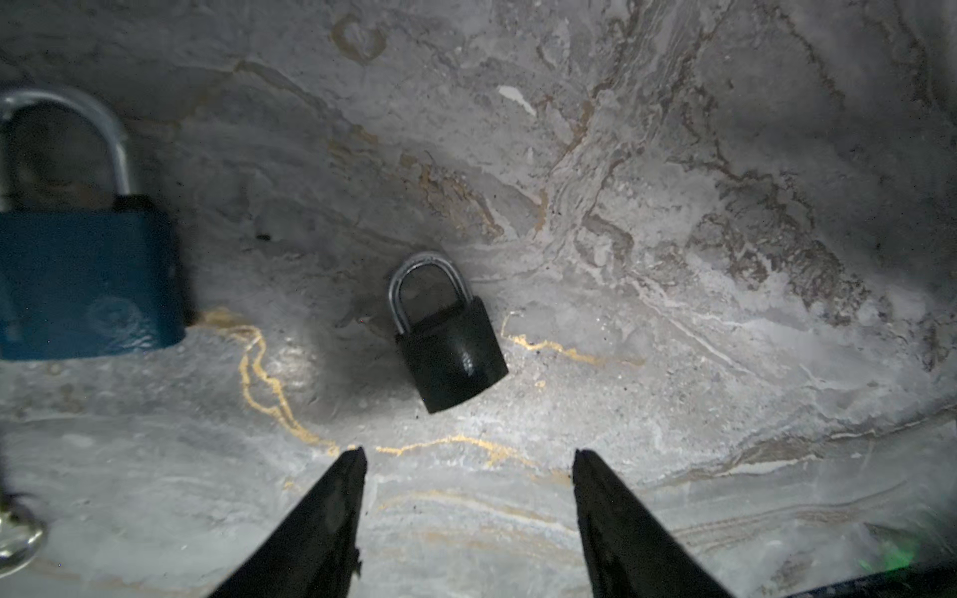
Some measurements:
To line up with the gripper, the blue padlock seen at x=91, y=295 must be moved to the right in this image.
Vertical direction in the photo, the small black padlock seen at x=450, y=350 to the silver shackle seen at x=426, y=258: up.
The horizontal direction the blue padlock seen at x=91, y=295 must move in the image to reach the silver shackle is right.
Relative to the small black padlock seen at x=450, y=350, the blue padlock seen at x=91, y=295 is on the left in the image.
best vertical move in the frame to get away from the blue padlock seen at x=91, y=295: down
